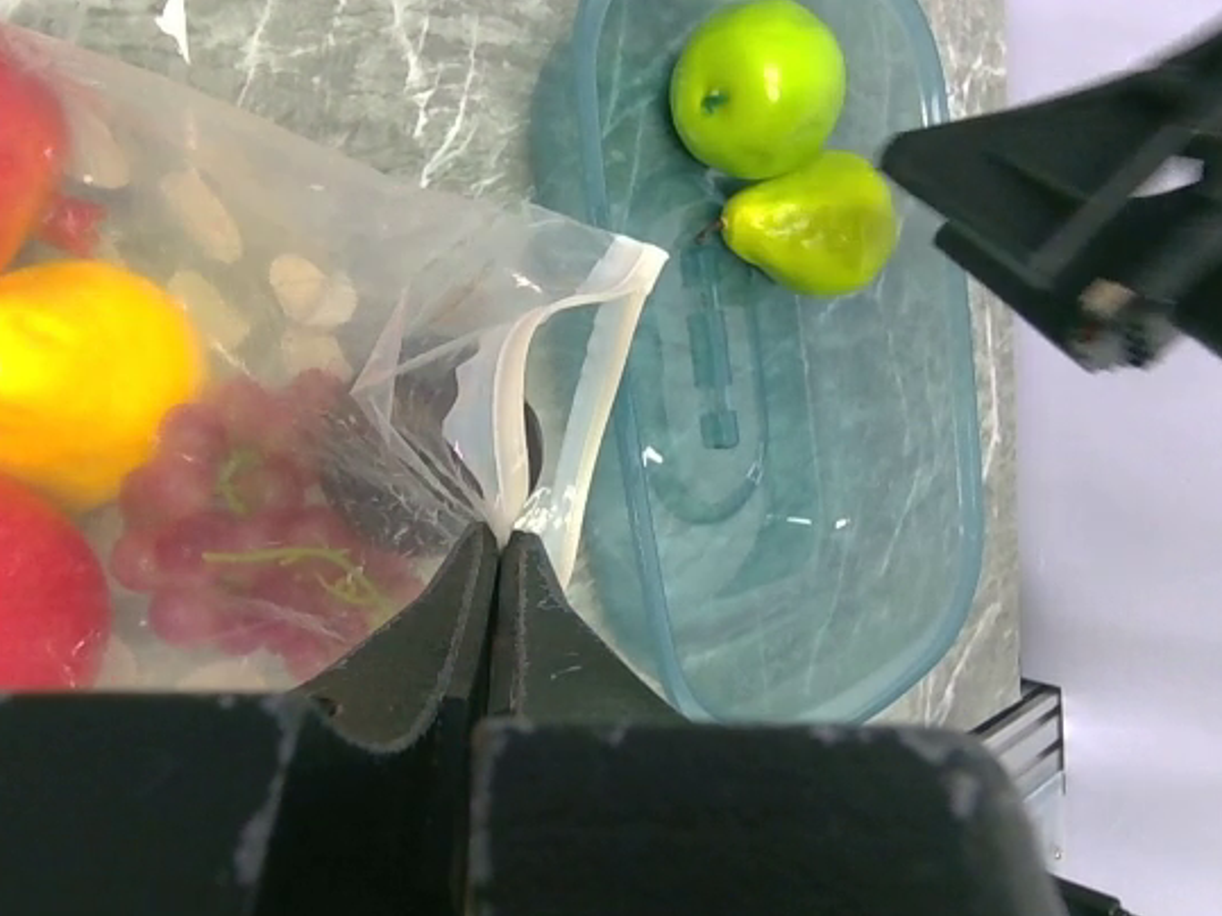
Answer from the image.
Query: I'm about to grab the green apple near (760, 66). How wide is it?
a) 8.0 centimeters
b) 5.5 centimeters
Result: a
Query: The yellow-green fruit near (815, 225) — how wide is it in reality?
a) 13.3 centimeters
b) 23.2 centimeters
c) 7.7 centimeters
Result: c
